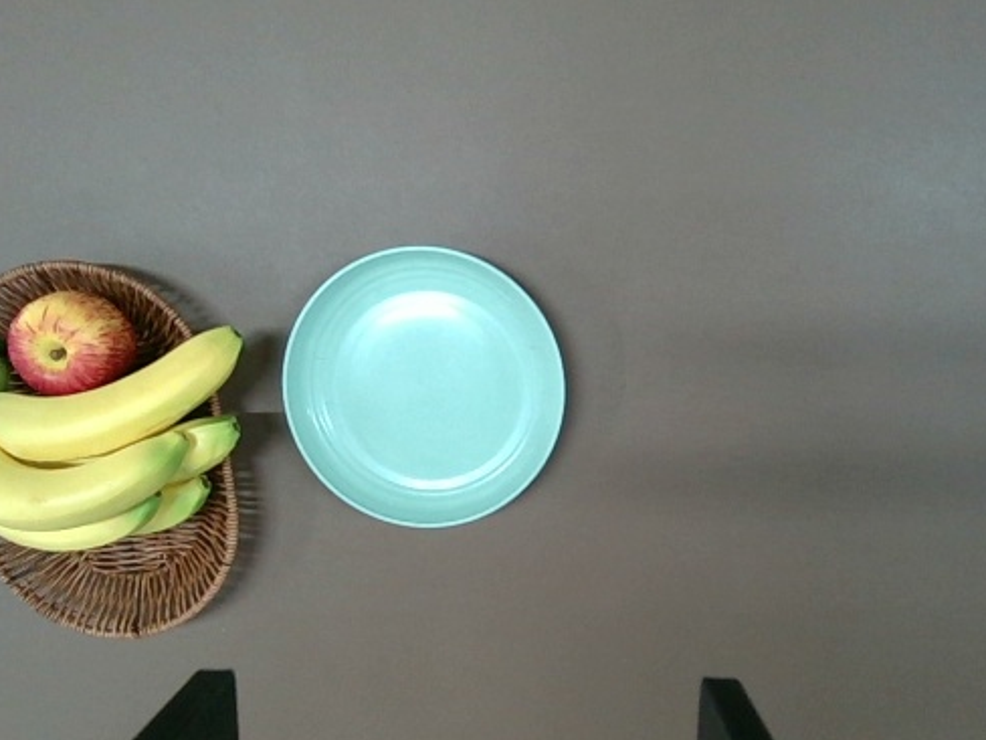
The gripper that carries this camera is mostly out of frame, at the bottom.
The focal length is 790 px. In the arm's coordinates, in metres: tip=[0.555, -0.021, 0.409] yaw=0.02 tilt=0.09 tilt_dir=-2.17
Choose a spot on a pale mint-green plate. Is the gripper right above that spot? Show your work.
Pale mint-green plate: at (425, 385)
Spot straight below the gripper: (534, 422)
Offset right in the picture ≈ -0.078 m
Offset up in the picture ≈ 0.027 m
Picture right, in the arm's axes = (cos(yaw), sin(yaw)) = (cos(0.02), sin(0.02)) = (1.000, 0.020)
Picture up, in the arm's axes = (-sin(yaw), cos(yaw)) = (-0.020, 1.000)
Move = offset right * picture right + offset up * picture up = -0.078 * (1.000, 0.020) + 0.027 * (-0.020, 1.000) = (-0.079, 0.025) m
Goal = tip + move = (0.555, -0.021) + (-0.079, 0.025) = (0.476, 0.004) m
Length of the move = sqrt((-0.079)^2 + 0.025^2) = 0.083 m
Lined up (within 0.02 m)? 0.083 >= 0.02, so no
